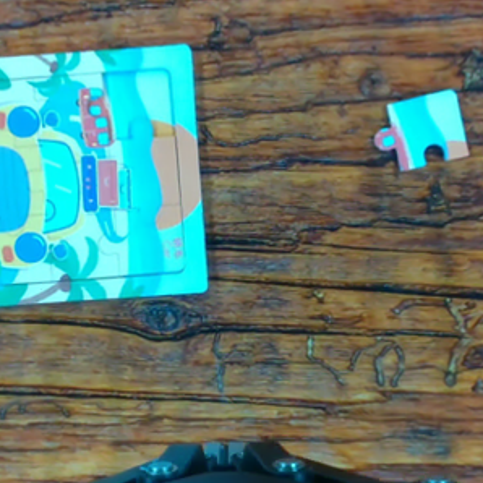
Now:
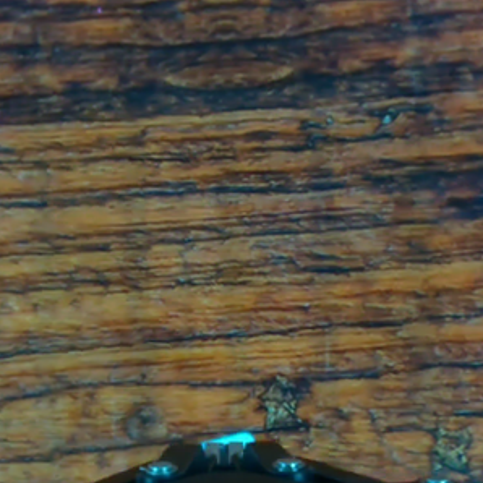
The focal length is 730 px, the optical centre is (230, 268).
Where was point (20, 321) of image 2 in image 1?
[285, 6]
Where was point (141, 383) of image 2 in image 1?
[372, 52]
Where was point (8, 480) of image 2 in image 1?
[273, 124]
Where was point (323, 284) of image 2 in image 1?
out of view
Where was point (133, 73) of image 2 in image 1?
out of view
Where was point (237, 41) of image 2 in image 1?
out of view
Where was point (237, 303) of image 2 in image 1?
out of view
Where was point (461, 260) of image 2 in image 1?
out of view
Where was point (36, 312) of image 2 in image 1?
out of view
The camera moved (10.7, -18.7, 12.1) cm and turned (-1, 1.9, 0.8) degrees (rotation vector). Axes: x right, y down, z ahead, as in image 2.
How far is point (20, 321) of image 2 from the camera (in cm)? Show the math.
In image 1: (285, 6)
Lens distortion: small
Corrected for the turn = (285, 6) rotated by (1, -1.9, -0.8) degrees = (257, -9)
Parallax in y = -9 - 321 = -330 px
Pixels from centre = -9 - 268 = -277 px
Depth = (focal length * move down - pixels from centre * move ahead) / parallax = (730 * (-18.7) - (-277) * 12.1) / (-330) = (-13651 - (-3351.7)) / (-330) = -10299.3 / (-330) = 31.2 cm
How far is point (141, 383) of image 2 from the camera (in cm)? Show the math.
In image 1: (372, 52)
Lens distortion: small
Corrected for the turn = (372, 52) rotated by (1, -1.9, -0.8) degrees = (345, 38)
Parallax in y = 38 - 383 = -345 px
Pixels from centre = 38 - 268 = -230 px
Depth = (focal length * move down - pixels from centre * move ahead) / parallax = (730 * (-18.7) - (-230) * 12.1) / (-345) = (-13651 - (-2783)) / (-345) = -10868 / (-345) = 31.5 cm
